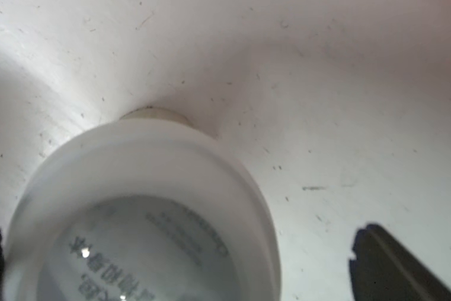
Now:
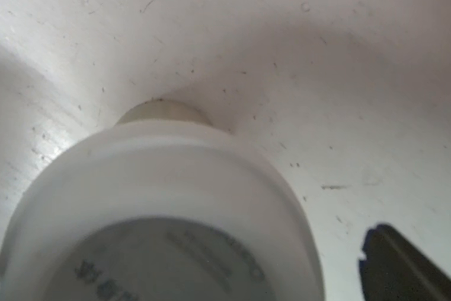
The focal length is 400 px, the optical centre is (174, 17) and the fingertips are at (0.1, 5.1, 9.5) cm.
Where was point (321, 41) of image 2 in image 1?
[299, 54]
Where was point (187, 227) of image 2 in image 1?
[162, 207]
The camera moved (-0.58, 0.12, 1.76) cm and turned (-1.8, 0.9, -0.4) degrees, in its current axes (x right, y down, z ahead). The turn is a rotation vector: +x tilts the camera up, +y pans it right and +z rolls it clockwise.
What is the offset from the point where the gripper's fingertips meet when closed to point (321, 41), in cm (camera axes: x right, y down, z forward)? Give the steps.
Same point in image 1: (299, 54)
Lens distortion: small
Without the rotation = (299, 54) rotated by (1.8, -0.9, 0.4) degrees = (292, 42)
Parallax in x = 292 - 321 = -29 px
Pixels from centre = 292 - 174 = 118 px
Depth = (focal length * move right - pixels from centre * move ahead) / parallax = (400 * (-0.58) - 118 * 1.76) / (-29) = (-232 - 207.68) / (-29) = -439.68 / (-29) = 15.2 cm
Right of the camera = (x - centre x) * depth / focal length = (321 - 174) * 15.2 / 400 = 5.6 cm
Down from the camera = (y - centre y) * depth / focal length = (41 - 17) * 15.2 / 400 = 0.9 cm
Offset = (right, down, depth) - fingertips = (5.6, 0.9, 15.2) - (0.1, 5.1, 9.5) = (5.5, -4.2, 5.7) cm
Would the fingertips close on that exact spot? no
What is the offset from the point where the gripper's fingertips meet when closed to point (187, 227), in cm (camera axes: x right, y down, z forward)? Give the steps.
Same point in image 1: (162, 207)
Lens distortion: small
Without the rotation = (162, 207) rotated by (1.8, -0.9, 0.4) degrees = (155, 192)
Parallax in y = 192 - 227 = -35 px
Pixels from centre = 192 - 17 = 175 px
Depth = (focal length * move down - pixels from centre * move ahead) / parallax = (400 * 0.12 - 175 * 1.76) / (-35) = (48 - 308) / (-35) = -260 / (-35) = 7.4 cm
Right of the camera ~ 0.2 cm
Down from the camera ~ 3.6 cm
Offset = (right, down, depth) - fingertips = (0.2, 3.6, 7.4) - (0.1, 5.1, 9.5) = (0.1, -1.5, -2.1) cm
Would the fingertips close on that exact spot? no
